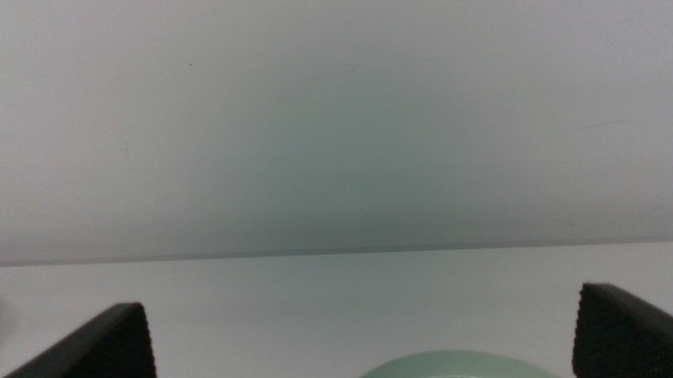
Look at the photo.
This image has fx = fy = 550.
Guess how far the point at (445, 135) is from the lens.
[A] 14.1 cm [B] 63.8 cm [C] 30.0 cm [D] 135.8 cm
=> B
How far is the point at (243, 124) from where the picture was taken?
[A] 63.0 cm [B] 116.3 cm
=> A
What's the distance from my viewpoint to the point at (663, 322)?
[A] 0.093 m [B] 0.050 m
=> A
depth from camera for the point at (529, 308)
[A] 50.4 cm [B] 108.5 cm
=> A
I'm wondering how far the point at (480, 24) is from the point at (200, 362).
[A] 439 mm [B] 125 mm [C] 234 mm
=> A
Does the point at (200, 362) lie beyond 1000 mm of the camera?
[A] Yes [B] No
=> B
